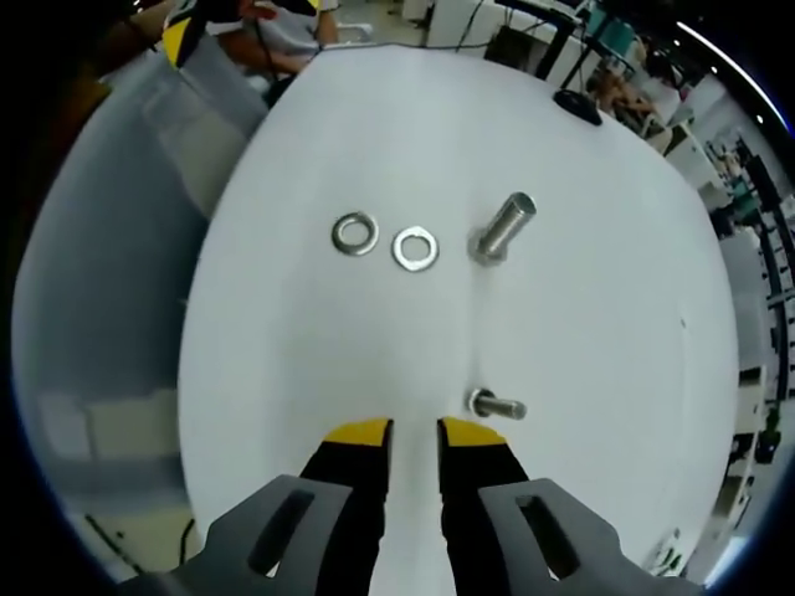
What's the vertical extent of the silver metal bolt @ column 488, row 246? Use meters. It's 0.07 m tall.
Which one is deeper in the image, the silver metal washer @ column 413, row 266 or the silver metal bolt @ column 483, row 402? The silver metal washer, it's more distant.
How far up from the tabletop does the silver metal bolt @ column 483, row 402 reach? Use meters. It stands 0.06 m high.
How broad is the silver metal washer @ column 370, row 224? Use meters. Around 0.03 m across.
